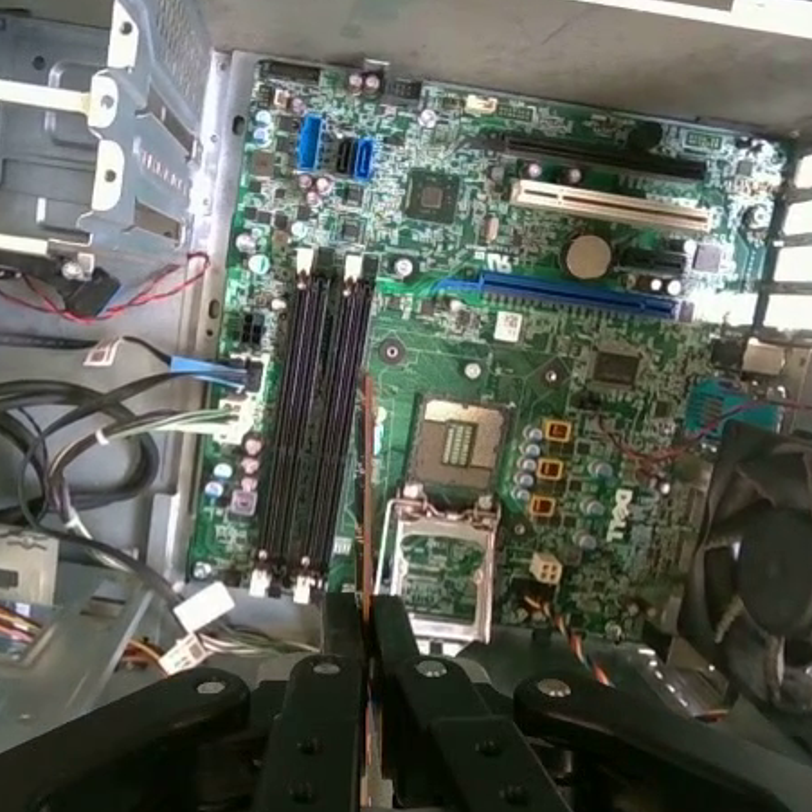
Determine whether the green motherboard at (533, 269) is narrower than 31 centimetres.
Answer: Yes.
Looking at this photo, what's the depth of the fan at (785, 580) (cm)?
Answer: 24.0
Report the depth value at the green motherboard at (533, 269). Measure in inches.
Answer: 12.8
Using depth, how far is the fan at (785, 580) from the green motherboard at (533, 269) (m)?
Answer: 0.159
